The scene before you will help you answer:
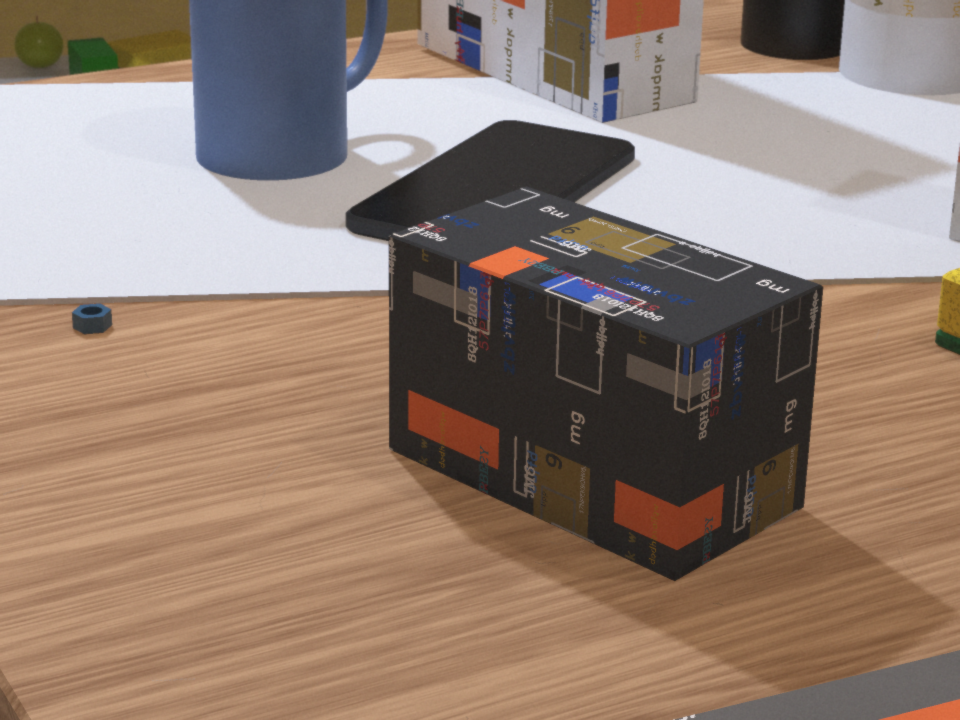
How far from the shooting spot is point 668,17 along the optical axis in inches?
40.69

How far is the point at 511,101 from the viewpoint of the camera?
1.062 metres

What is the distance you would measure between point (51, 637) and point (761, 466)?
21.9cm

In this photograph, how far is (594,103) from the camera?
103.3 cm

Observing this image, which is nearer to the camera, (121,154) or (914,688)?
(914,688)

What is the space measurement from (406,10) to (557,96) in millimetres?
3643

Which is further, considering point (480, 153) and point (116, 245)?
point (480, 153)

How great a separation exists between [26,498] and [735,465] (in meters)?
0.226

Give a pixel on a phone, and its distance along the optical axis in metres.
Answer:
[492, 174], 0.939 metres

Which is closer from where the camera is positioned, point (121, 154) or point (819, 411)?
point (819, 411)

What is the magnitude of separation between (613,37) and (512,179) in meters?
0.122

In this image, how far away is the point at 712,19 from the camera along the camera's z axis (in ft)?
3.985

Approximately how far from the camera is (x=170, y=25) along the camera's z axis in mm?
4505

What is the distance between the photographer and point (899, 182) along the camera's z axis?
0.962 meters

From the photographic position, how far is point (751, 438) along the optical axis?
2.132 ft

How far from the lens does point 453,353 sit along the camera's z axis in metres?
0.682

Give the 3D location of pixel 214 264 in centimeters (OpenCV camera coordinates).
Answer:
(-10.7, -3.8, 86.1)

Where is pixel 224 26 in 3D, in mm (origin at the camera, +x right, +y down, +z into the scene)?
(-111, -144, 927)
